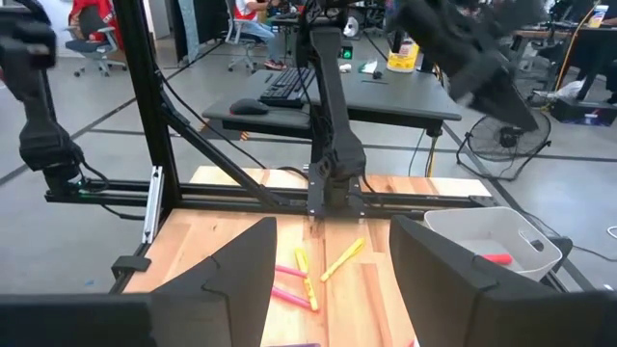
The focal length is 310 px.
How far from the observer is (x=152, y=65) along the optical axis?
53.6 cm

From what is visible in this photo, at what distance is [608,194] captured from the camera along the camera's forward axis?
242.2 cm

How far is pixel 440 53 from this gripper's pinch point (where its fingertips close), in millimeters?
330

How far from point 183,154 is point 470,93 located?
243.1 centimetres

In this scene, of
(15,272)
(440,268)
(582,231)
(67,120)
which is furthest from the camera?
(67,120)

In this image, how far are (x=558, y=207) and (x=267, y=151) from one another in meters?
2.24

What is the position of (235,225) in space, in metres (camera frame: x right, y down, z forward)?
(-0.146, 0.104, 0.656)

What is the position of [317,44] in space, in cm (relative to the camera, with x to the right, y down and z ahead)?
(2.3, -25.0, 59.5)

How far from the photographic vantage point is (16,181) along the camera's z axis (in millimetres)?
2150

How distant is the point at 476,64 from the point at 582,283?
2032 millimetres

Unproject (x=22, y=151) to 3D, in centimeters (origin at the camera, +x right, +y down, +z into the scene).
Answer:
(-54.3, -4.6, 59.5)

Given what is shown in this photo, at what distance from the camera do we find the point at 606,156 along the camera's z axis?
2968mm

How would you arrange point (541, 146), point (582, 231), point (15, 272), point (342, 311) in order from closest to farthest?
point (342, 311) < point (15, 272) < point (582, 231) < point (541, 146)

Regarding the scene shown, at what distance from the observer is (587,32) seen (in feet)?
11.69

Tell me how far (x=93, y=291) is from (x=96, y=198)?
103.0 centimetres

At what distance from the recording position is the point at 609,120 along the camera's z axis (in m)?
3.54

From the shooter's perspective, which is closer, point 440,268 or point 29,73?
point 440,268

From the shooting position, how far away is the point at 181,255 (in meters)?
0.58

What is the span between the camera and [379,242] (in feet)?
2.07

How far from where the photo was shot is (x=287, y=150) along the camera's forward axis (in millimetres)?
2691

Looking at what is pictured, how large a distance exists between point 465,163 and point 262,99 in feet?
7.52

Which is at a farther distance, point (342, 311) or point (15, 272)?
point (15, 272)

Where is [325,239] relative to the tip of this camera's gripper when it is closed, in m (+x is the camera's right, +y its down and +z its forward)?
(0.030, 0.110, 0.522)

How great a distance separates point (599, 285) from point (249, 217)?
2.04 metres

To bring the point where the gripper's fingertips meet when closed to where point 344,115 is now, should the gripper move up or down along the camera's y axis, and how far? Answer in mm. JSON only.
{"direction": "up", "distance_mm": 137}

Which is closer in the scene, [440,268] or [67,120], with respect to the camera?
[440,268]

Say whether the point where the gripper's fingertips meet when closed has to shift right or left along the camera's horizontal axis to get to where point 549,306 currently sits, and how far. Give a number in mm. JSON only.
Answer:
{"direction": "right", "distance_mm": 26}
